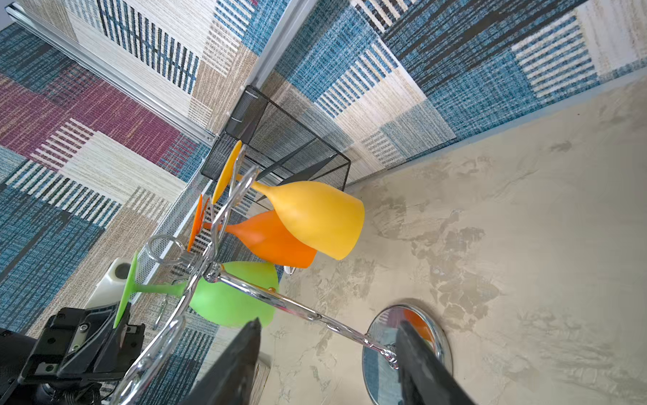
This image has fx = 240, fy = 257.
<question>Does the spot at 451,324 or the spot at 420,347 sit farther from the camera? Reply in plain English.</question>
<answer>The spot at 451,324 sits farther back.</answer>
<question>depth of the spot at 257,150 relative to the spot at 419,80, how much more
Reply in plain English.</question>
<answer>Just about 368mm.</answer>
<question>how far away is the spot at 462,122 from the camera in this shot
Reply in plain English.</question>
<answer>Estimated at 488mm.</answer>
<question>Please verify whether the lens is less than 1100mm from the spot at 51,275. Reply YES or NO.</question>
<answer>YES</answer>
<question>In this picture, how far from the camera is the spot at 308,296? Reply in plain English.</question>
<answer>The spot at 308,296 sits about 653mm away.</answer>
